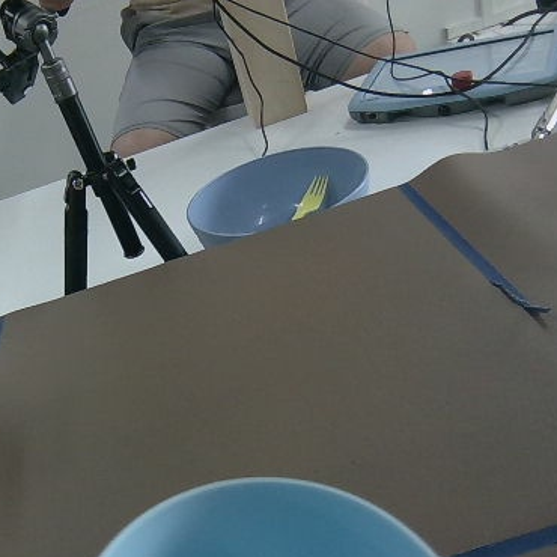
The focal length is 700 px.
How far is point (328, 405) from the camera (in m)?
0.44
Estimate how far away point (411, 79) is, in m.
1.06
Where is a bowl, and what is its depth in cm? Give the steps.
Location: (255, 197)
Endpoints: (189, 218), (365, 160)
Apparent size = √((365 − 189)² + (218 − 160)²) = 185 px
Physical size ≈ 19.3 cm
Depth = focal length × physical size ÷ apparent size = 700 × 19.3 ÷ 185 = 73.0 cm
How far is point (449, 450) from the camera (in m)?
0.38
